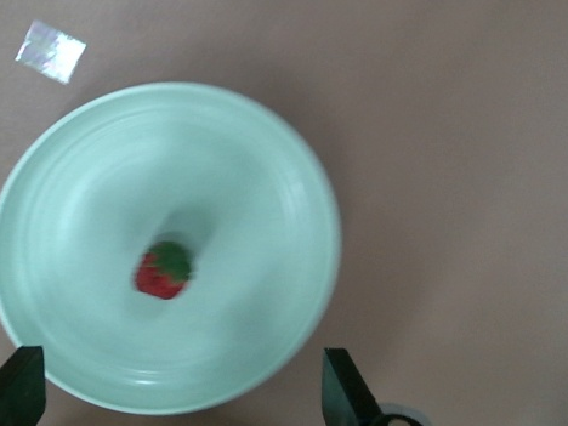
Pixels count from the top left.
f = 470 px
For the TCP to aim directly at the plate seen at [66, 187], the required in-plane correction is 2.9 inches to the left and 1.9 inches up.
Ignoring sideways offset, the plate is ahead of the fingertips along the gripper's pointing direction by 4.2 inches.
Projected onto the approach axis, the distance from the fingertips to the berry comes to 3.9 inches.
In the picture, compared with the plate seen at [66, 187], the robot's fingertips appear lower.
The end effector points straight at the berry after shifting 0.7 inches to the left and 0.2 inches up.
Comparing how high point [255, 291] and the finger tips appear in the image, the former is higher.
